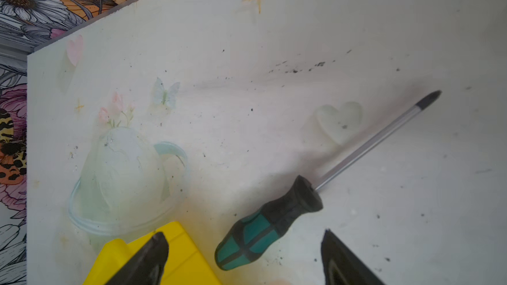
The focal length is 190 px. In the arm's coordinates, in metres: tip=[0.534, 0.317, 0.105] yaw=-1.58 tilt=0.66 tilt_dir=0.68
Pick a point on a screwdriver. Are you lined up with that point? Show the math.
Screwdriver: pixel (271, 224)
Going straight down, the gripper lands at: (280, 198)
Error right in the picture ≈ -0.005 m
Error up in the picture ≈ -0.017 m
Picture right, in the arm's axes = (cos(yaw), sin(yaw)) = (cos(-1.58), sin(-1.58)) = (-0.009, -1.000)
Picture up, in the arm's axes = (-sin(yaw), cos(yaw)) = (1.000, -0.009)
Move = error right × picture right + error up × picture up = -0.005 × (-0.009, -1.000) + (-0.017) × (1.000, -0.009) = (-0.017, 0.005) m
New position = tip + move = (0.534, 0.317) + (-0.017, 0.005) = (0.517, 0.322) m
Length of the move = √((-0.017)² + 0.005²) = 0.018 m
Lined up (within 0.02 m)? 0.018 < 0.02, so yes
